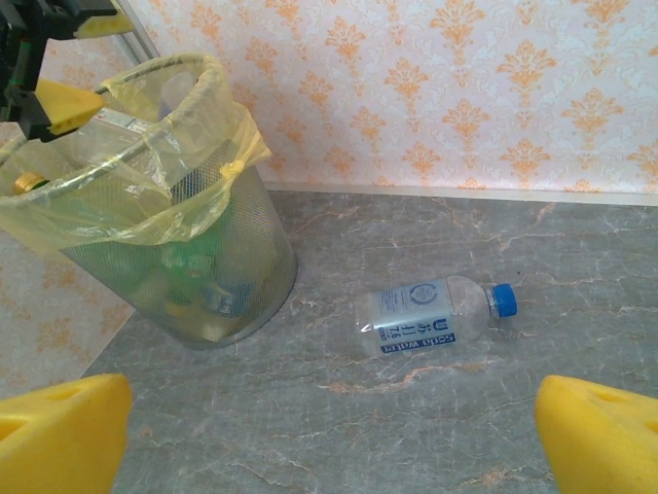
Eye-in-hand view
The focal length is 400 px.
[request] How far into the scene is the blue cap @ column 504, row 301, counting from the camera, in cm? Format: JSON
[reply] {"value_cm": 39.1}
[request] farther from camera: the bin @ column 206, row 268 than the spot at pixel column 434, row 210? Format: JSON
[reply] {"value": false}
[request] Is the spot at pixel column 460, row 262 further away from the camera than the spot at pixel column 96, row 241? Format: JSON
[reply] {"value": true}
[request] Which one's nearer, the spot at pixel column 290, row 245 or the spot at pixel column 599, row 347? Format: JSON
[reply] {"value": "spot at pixel column 599, row 347"}
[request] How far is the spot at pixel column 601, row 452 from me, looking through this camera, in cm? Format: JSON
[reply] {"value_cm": 7.3}
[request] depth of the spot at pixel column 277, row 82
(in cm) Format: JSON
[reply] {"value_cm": 61.6}
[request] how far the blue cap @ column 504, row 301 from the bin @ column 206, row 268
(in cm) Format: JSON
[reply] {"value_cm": 31.1}
